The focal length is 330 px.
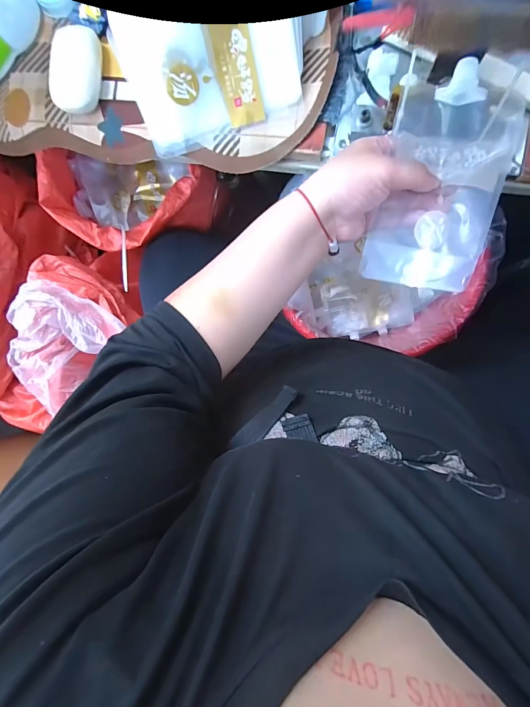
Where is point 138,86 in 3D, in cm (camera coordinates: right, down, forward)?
(-13.6, -28.8, 36.1)

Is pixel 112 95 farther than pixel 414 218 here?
Yes

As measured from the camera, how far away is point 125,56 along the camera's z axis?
34.8 cm

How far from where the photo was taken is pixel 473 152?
304 mm

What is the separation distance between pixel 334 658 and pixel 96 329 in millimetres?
482

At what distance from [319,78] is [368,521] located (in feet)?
1.442

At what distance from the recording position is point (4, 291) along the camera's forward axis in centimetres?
64.6

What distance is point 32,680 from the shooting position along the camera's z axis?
120mm

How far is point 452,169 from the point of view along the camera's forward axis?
30.4cm

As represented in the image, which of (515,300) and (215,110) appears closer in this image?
(215,110)

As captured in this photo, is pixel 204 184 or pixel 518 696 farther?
pixel 204 184

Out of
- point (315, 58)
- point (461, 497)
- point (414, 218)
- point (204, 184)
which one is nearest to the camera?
point (461, 497)

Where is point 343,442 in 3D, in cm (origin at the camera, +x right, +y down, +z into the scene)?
(6.8, 7.7, 29.2)

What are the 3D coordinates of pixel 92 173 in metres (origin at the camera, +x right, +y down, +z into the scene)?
(-0.302, -0.315, 0.585)

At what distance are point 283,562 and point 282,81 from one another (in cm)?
44.5

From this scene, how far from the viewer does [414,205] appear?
313 millimetres

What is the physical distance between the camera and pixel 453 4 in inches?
11.04

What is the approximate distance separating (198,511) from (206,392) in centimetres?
13.1

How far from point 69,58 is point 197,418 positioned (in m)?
0.428

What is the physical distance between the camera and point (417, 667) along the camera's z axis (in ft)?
0.512

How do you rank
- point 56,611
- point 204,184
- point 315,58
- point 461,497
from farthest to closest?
point 204,184 > point 315,58 > point 461,497 > point 56,611

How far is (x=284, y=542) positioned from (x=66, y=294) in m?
0.474

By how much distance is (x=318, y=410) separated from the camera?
315 millimetres
